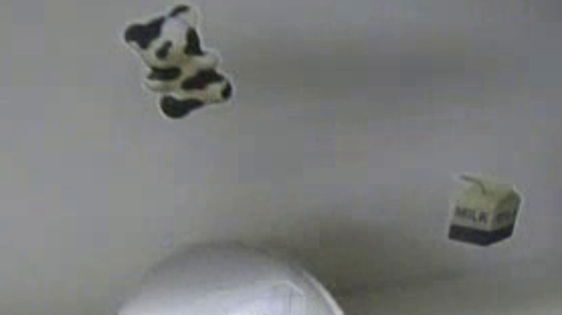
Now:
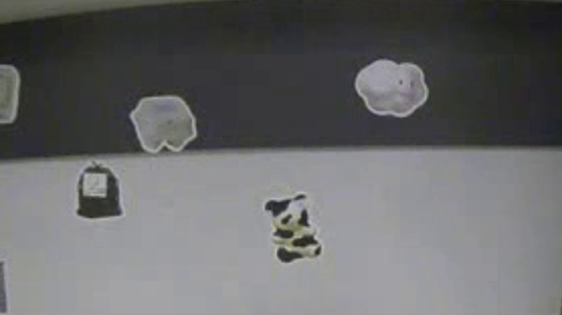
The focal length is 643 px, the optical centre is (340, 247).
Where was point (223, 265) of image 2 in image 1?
[83, 136]
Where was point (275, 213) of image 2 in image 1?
[145, 43]
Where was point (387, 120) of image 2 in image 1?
out of view
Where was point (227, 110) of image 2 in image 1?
out of view
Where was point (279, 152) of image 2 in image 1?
out of view
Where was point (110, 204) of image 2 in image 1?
out of view
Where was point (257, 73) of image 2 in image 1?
out of view
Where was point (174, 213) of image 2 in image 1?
out of view
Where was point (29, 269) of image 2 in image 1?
out of view
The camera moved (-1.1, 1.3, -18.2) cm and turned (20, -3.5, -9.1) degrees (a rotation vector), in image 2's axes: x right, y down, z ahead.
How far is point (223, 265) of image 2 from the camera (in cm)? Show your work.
In image 1: (83, 136)
Lens distortion: too large to triangulate
Estimated depth: about 46.3 cm
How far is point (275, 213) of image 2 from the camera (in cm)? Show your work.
In image 1: (145, 43)
Lens distortion: too large to triangulate
Estimated depth: about 45.3 cm
